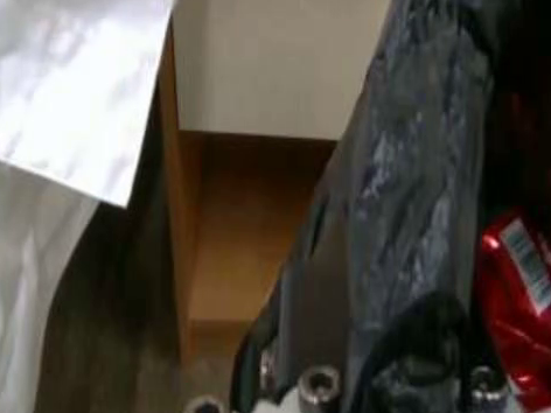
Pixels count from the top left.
Question: Would you say the crinkled black bag at (432,124) sits under 9 inches away from the camera? (Y/N)
Answer: Y.

Question: I'd like to know which is nearer the camera: the spot at pixel (172,404) or the spot at pixel (67,117).
Answer: The spot at pixel (67,117).

Question: Find the distance between the spot at pixel (117,13) and the spot at pixel (441,229). Report lengths in inches.
Answer: 6.6 inches.

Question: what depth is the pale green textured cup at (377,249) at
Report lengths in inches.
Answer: I can't spot any pale green textured cup.

